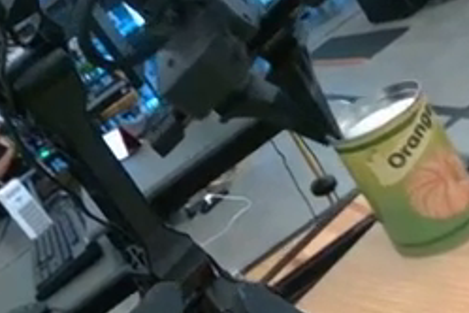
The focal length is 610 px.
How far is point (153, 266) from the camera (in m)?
0.673
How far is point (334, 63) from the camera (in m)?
5.029
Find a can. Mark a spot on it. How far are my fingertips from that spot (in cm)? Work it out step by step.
Where the fingertips would meet: pixel (214, 303), depth ~ 10.9 cm
Can: pixel (396, 149), depth ~ 40.6 cm
Forward = object depth - fingertip depth = 40.6 - 10.9 = 29.7 cm
Right of the fingertips ~ 15.1 cm
Down from the fingertips ~ -5.2 cm
Total distance = sqrt(forward**2 + right**2 + down**2) = sqrt(29.7**2 + 15.1**2 + (-5.2)**2) = 33.7 cm
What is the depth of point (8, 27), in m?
0.551
